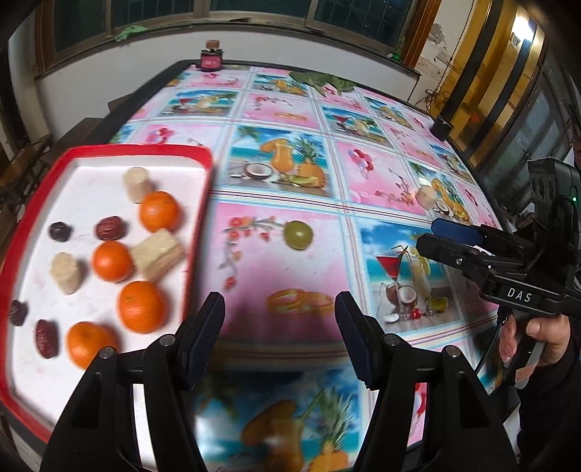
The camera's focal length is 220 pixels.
Estimate how far from the lens the green fruit is. Answer in cm. Answer in a sentence. The distance between the lens and the green fruit is 21 cm.
Set the gripper width for the green fruit: how wide is it, in cm? Answer in a sentence. The green fruit is approximately 3 cm in width.
The small dark red jar at (211, 58) and the green fruit at (298, 235): distance, in cm? Answer in a sentence. The direct distance between the small dark red jar and the green fruit works out to 53 cm.
